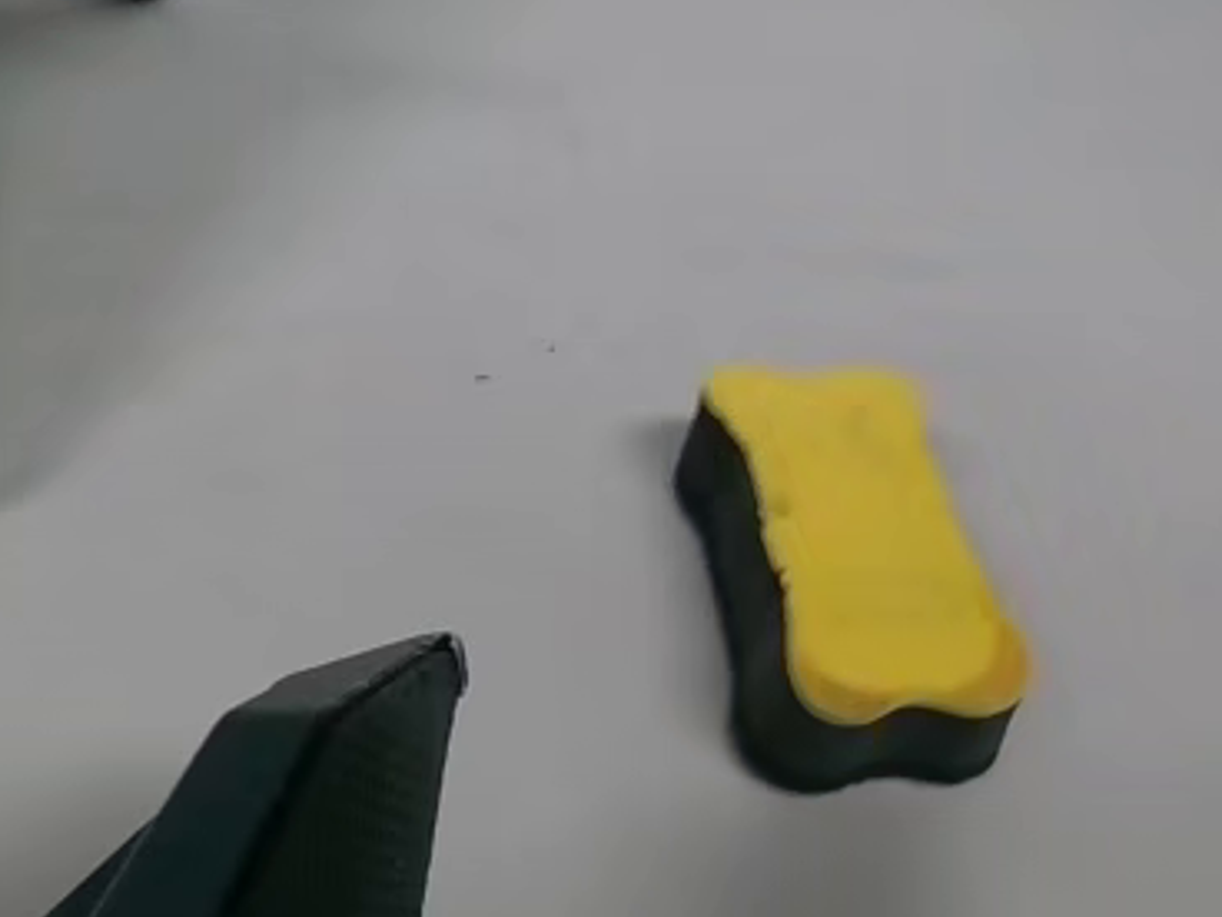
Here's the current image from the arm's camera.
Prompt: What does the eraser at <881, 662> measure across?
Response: 0.035 meters.

